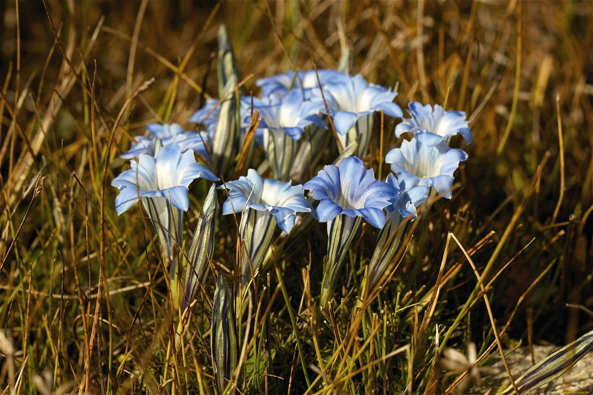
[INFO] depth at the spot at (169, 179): 0.216 m
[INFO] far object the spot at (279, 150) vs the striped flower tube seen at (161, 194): the spot at (279, 150)
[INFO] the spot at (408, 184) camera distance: 0.207 m
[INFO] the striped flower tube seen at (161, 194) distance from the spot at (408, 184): 0.076 m
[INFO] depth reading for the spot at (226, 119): 0.241 m
